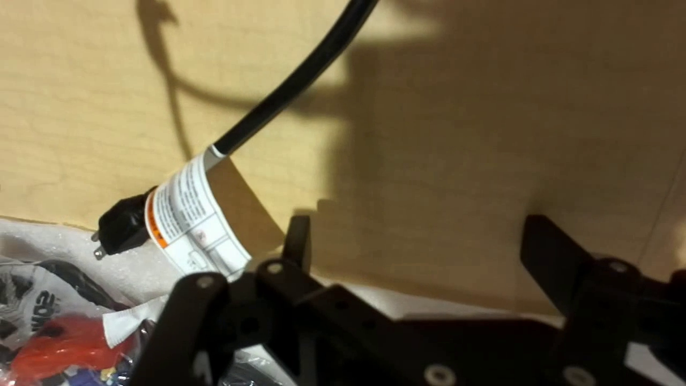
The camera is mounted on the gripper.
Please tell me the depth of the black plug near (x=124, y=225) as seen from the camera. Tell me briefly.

Somewhere near 209 mm.

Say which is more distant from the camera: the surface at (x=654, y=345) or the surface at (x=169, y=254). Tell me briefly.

Probably the surface at (x=169, y=254).

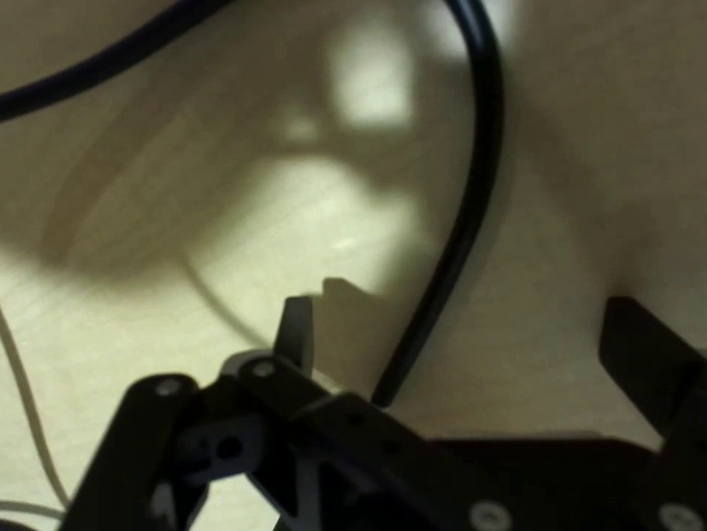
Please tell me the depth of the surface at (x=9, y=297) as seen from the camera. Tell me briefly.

Somewhere near 229 mm.

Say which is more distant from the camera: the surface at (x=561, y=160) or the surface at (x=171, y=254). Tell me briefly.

Probably the surface at (x=171, y=254).

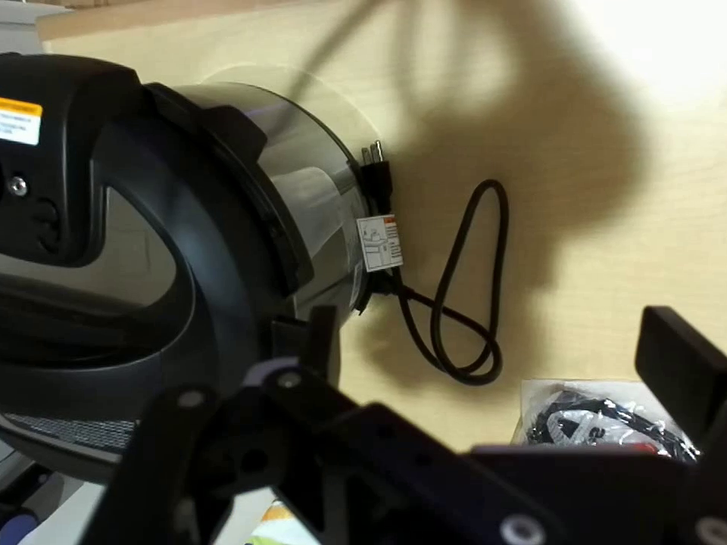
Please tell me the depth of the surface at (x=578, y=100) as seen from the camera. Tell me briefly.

Somewhere near 448 mm.

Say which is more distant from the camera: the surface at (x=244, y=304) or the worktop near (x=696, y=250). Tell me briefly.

Probably the worktop near (x=696, y=250).

